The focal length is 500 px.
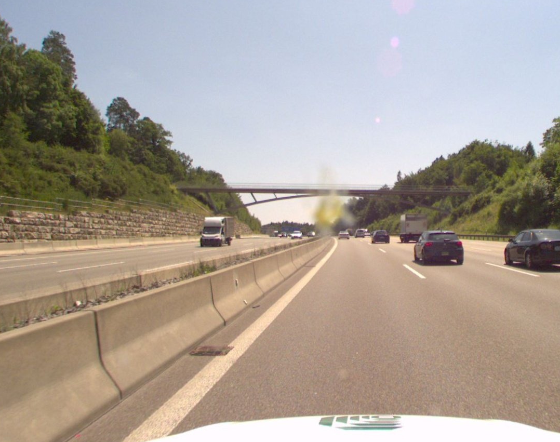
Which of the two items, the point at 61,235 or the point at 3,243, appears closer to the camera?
the point at 3,243

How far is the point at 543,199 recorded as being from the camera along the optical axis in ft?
182

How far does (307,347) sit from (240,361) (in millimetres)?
890

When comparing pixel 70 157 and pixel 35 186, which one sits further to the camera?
pixel 70 157

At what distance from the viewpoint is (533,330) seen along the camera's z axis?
691 cm

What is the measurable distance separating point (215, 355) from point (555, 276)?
11.8 meters

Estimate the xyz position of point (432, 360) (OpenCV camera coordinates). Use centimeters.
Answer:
(176, 157, 551)

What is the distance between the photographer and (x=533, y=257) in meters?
16.5

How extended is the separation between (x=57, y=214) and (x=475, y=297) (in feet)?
158

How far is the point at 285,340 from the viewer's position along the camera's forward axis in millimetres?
6927

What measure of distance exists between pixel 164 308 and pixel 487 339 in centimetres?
421

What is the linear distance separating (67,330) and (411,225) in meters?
50.7

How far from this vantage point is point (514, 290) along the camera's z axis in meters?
11.2

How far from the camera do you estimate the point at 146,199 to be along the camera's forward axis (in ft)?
264

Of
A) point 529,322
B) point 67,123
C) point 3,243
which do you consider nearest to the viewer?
point 529,322

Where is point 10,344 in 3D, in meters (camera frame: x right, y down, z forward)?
(-1.80, 0.84, 3.77)

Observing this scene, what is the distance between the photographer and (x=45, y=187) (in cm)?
5652

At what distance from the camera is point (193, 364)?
5978 millimetres

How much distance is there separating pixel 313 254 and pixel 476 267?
10.4 m

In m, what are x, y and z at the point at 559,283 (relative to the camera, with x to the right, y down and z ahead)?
(7.40, 1.63, 12.29)

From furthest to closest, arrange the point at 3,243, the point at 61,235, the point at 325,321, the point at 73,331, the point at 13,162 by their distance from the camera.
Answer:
the point at 13,162 > the point at 61,235 > the point at 3,243 > the point at 325,321 > the point at 73,331

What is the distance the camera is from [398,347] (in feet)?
20.5

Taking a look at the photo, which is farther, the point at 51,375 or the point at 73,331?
the point at 73,331
